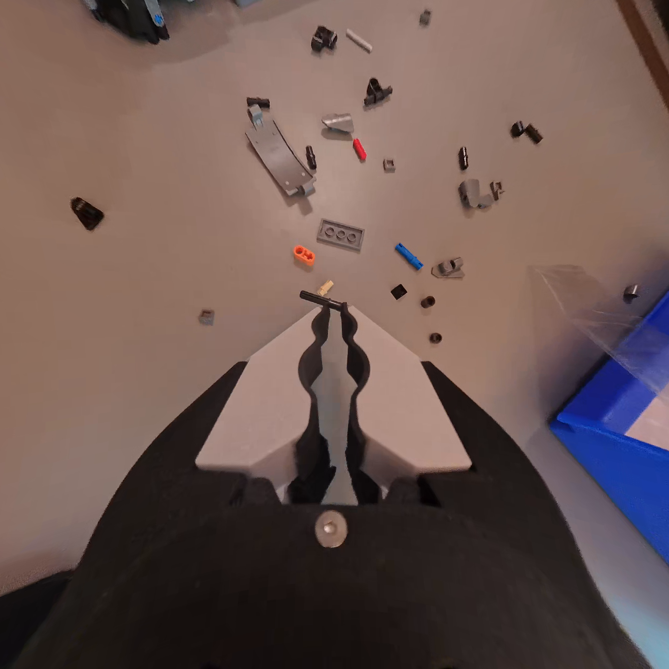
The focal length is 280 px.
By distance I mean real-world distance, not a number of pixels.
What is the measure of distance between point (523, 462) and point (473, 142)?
0.251 metres

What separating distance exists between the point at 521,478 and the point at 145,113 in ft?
0.946

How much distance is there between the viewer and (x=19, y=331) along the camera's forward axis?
6.72 inches

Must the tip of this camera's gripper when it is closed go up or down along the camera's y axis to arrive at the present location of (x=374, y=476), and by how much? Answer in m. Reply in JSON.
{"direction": "down", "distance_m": 0.052}

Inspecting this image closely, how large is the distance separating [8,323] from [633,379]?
368mm

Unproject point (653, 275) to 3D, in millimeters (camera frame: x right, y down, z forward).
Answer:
(257, -47, 226)

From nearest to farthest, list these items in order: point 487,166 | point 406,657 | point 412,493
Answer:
point 406,657, point 412,493, point 487,166

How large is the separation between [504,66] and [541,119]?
5.5 centimetres

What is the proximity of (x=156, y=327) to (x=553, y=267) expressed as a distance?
290mm

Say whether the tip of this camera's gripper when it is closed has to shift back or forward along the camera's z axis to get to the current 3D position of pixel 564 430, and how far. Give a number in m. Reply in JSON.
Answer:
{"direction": "forward", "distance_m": 0.030}

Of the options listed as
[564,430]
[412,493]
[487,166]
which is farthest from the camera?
[487,166]

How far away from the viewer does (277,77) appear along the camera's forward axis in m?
0.211

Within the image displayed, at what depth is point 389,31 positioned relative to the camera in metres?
0.227

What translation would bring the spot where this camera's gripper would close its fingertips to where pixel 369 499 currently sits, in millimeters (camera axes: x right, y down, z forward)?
(22, 120, 28)

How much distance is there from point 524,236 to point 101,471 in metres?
0.330

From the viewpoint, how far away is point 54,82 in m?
0.192

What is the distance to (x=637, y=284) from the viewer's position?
0.224m

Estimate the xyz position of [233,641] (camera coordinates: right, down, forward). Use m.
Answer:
(-0.014, 0.042, 0.038)

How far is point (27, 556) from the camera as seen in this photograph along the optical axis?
6.15 inches

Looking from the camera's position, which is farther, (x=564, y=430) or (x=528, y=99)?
(x=528, y=99)

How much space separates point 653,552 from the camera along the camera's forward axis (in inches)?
7.72

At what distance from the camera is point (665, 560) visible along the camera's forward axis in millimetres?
191

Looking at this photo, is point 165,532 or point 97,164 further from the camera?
point 97,164

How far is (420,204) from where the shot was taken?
0.696 feet

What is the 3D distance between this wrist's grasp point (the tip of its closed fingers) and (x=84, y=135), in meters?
0.211

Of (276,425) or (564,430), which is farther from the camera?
(564,430)

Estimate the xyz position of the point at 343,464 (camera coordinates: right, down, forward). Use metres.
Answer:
(0.006, 0.085, 0.182)
